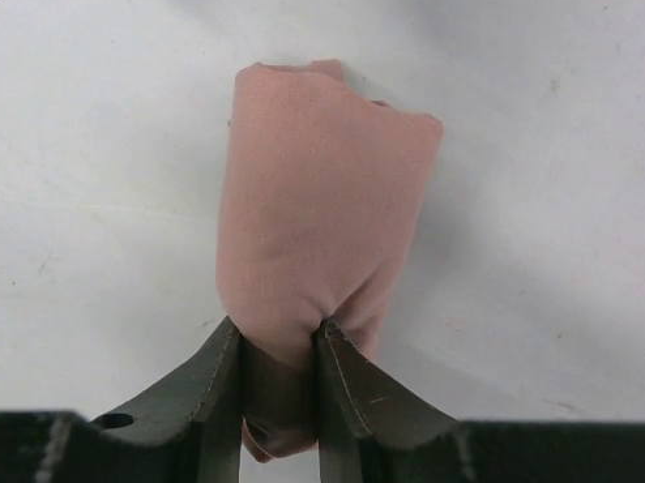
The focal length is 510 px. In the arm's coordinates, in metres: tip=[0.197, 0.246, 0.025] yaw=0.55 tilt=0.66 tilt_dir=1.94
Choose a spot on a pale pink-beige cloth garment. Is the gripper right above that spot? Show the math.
Pale pink-beige cloth garment: pixel (328, 167)
Going straight down, the gripper lands at: (279, 325)
Error right in the picture ≈ 0.009 m
Error up in the picture ≈ 0.046 m
Picture right, in the arm's axes = (cos(yaw), sin(yaw)) = (cos(0.55), sin(0.55)) = (0.853, 0.523)
Picture up, in the arm's axes = (-sin(yaw), cos(yaw)) = (-0.523, 0.853)
Move = error right × picture right + error up × picture up = 0.009 × (0.853, 0.523) + 0.046 × (-0.523, 0.853) = (-0.016, 0.044) m
Goal = tip + move = (0.197, 0.246) + (-0.016, 0.044) = (0.181, 0.290) m
Length of the move = √((-0.016)² + 0.044²) = 0.047 m
Lined up (within 0.02 m)? 0.047 ≥ 0.02, so no
